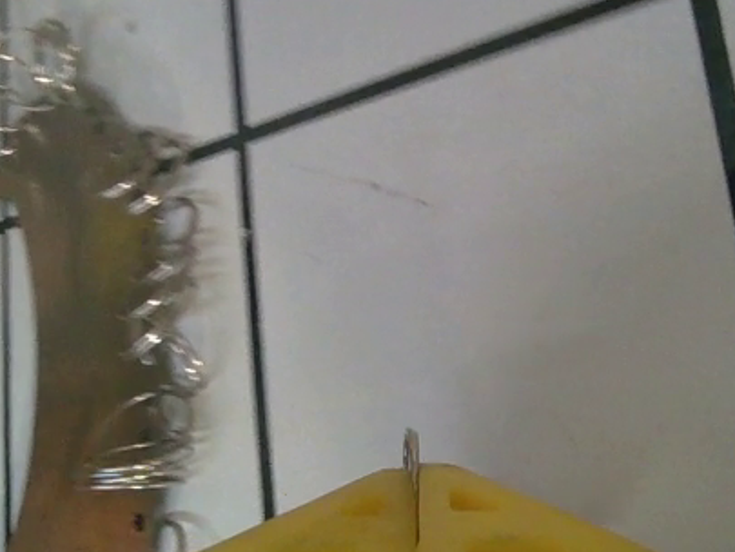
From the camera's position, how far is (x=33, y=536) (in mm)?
194

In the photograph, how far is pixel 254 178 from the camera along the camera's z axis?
0.527 ft

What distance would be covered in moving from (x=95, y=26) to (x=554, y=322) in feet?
0.510

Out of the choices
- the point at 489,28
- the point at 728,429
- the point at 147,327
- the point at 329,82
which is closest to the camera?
the point at 728,429

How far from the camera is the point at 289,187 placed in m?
0.154

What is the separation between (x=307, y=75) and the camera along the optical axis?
0.154 m

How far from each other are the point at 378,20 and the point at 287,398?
8.0 centimetres

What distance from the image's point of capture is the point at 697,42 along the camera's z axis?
0.352 ft

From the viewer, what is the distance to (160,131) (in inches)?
7.09

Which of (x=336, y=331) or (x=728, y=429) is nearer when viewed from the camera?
(x=728, y=429)

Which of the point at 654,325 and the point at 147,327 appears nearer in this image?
the point at 654,325

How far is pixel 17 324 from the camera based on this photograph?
0.212 metres

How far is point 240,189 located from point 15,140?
95mm

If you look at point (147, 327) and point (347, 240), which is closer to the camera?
point (347, 240)

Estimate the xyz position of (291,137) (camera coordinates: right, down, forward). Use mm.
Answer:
(-16, -30, 155)

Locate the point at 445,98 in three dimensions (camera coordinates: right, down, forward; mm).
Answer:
(15, -33, 133)

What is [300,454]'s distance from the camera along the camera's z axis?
14.8 centimetres

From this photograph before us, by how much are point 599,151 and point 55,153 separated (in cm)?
15.4

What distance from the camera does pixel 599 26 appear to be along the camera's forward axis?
11.7cm

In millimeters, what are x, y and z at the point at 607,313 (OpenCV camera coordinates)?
(38, 6, 114)

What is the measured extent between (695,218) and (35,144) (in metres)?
0.182

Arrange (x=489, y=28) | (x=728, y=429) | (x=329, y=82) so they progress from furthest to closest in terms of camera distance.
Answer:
(x=329, y=82), (x=489, y=28), (x=728, y=429)

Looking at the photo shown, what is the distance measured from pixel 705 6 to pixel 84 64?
0.163m
